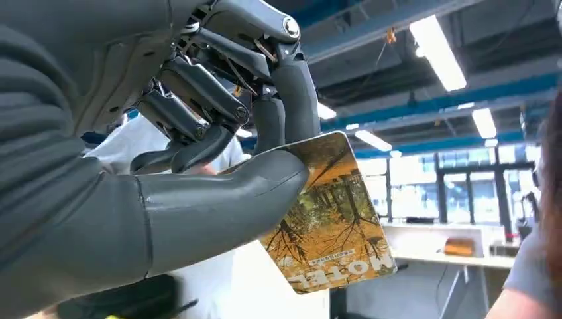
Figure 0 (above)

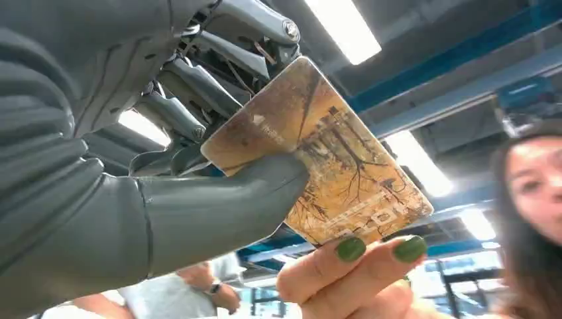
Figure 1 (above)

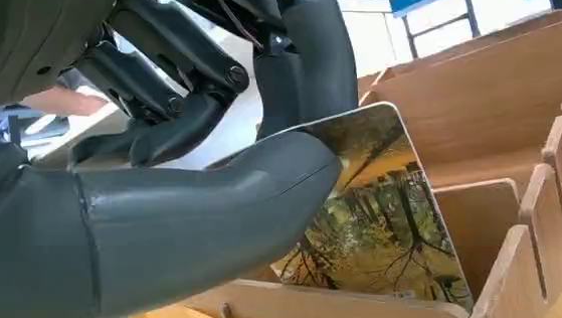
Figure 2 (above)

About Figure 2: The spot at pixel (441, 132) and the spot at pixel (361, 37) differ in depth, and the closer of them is the spot at pixel (441, 132).
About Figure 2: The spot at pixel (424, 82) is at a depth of 21.2 centimeters.
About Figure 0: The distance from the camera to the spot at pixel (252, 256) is 40.5 centimeters.
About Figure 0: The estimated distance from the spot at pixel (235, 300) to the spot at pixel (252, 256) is 6.0 centimeters.
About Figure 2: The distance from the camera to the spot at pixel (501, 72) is 18.4 centimeters.
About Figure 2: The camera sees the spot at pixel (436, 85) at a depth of 20.8 centimeters.
